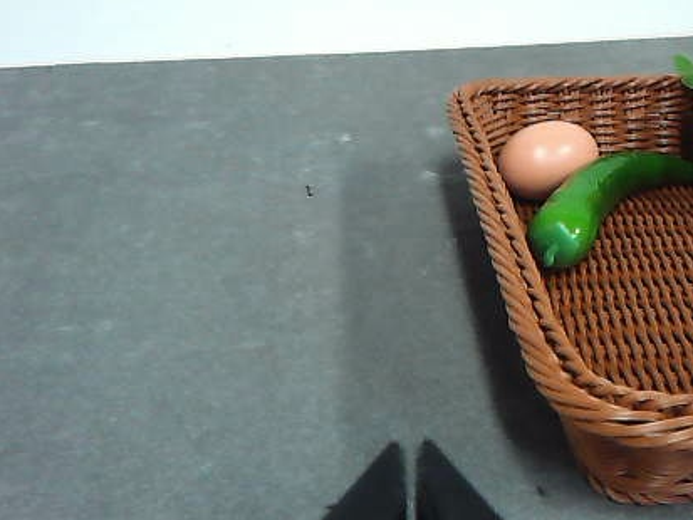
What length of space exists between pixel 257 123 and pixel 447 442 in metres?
0.348

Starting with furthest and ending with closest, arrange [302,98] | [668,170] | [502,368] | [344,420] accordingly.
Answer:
[302,98] → [668,170] → [502,368] → [344,420]

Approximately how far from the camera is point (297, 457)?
286 mm

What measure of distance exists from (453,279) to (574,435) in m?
0.151

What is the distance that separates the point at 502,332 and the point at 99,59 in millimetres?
506

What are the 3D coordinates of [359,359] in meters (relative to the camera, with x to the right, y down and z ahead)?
(0.006, 0.044, 0.333)

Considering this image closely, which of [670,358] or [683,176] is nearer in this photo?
[670,358]

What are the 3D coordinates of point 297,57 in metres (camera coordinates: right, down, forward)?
(-0.044, -0.185, 0.709)

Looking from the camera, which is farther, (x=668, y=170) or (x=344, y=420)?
(x=668, y=170)

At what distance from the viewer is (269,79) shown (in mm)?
660

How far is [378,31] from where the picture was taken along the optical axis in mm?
707

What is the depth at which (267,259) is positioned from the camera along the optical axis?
0.409m

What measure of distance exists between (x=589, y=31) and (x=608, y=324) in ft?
1.586

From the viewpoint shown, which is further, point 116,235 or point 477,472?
point 116,235

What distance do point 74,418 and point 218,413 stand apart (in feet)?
0.184

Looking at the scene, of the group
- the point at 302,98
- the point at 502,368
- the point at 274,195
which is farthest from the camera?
the point at 302,98

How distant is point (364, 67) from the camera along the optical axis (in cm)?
68.0

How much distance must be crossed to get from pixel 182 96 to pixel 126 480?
1.342 ft

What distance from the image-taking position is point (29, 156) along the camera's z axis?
53.4 centimetres

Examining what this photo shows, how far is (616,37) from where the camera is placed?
72.9cm

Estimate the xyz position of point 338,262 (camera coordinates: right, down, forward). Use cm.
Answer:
(-0.4, 0.1, 40.3)

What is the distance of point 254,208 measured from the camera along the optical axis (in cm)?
45.9

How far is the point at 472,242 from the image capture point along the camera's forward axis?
41.5cm
